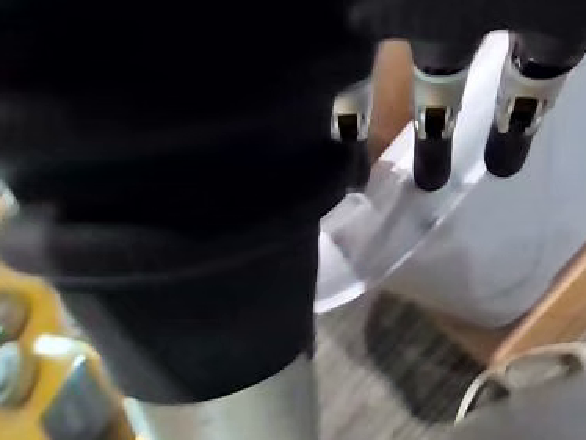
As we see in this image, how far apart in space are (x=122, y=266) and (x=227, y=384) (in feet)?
0.076

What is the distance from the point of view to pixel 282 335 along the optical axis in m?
0.066

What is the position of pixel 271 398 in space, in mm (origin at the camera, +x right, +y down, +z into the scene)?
(-3, 27, 69)

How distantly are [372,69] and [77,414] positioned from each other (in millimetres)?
595

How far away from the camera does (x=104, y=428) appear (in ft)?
1.716

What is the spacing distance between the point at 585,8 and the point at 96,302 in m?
0.073

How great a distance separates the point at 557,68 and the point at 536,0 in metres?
0.045

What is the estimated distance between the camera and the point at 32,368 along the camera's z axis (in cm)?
71.4

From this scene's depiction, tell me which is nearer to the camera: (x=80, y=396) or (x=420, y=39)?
(x=420, y=39)

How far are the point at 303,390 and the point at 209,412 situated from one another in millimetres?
15

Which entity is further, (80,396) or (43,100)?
(80,396)

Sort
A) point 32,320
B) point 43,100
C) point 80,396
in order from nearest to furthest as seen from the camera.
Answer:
point 43,100 → point 80,396 → point 32,320

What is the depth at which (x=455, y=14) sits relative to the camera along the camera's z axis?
62 millimetres

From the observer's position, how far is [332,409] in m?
0.687

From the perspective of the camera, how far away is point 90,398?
54.6 cm

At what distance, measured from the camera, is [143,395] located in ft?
0.214

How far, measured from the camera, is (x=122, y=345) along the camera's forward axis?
0.200ft

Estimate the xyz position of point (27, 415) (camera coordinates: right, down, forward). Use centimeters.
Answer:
(-36.7, 27.4, 68.1)

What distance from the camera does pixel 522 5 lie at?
0.203 ft

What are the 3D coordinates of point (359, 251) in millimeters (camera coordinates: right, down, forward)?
(24, 11, 162)

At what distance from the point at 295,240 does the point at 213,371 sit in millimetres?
22

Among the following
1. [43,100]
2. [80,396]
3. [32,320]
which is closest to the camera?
[43,100]

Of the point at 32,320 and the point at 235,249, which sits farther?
the point at 32,320
